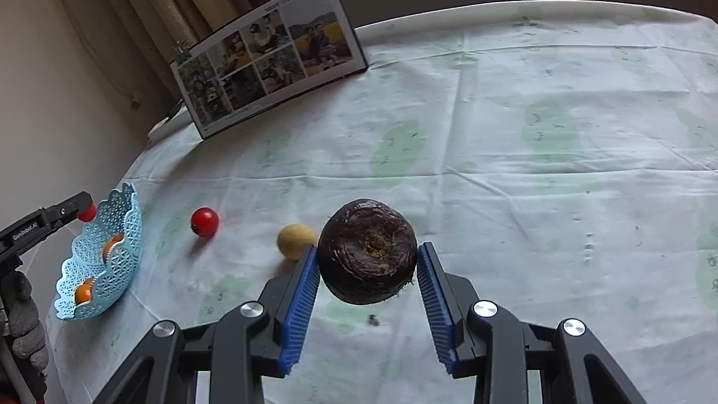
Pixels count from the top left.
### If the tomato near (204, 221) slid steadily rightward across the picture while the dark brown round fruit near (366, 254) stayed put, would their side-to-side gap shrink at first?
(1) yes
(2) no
1

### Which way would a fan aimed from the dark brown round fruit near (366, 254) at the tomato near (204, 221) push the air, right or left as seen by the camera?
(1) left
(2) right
1

